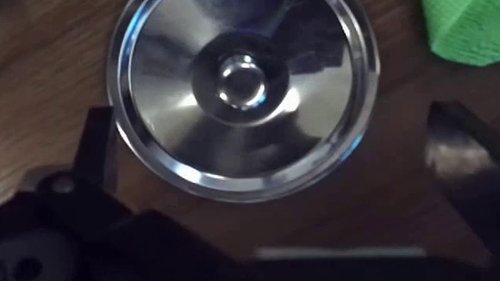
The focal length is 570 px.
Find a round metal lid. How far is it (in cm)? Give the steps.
Position in the image: (244, 60)
Endpoints: (111, 49), (375, 93)
Size in the image = √((375 - 111)² + (93 - 49)²) = 268 px
Physical size ≈ 9.5 cm
Distance = focal length × physical size / size in the image = 570 × 9.5 / 268 = 20.2 cm
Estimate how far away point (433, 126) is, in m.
0.159
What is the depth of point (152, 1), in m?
0.202
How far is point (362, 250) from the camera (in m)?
0.223
